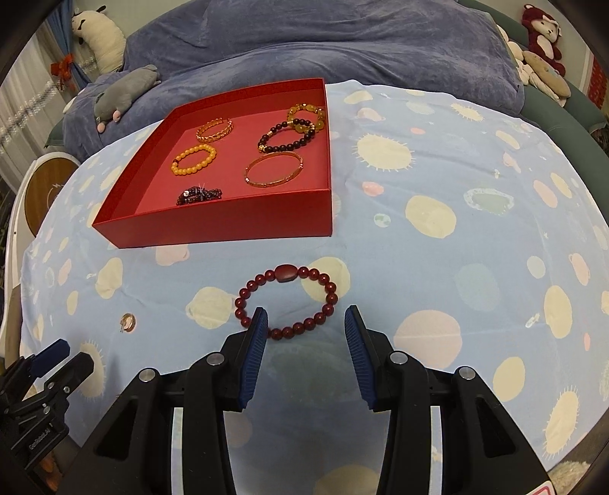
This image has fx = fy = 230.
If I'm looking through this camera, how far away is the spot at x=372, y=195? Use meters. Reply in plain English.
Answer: About 0.197 metres from the camera.
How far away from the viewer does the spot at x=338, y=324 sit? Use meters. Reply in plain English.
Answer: Depth: 0.147 metres.
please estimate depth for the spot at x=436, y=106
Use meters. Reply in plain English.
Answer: Roughly 0.282 metres from the viewpoint.
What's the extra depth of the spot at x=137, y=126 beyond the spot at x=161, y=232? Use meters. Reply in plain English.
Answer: Looks like 0.528 metres.
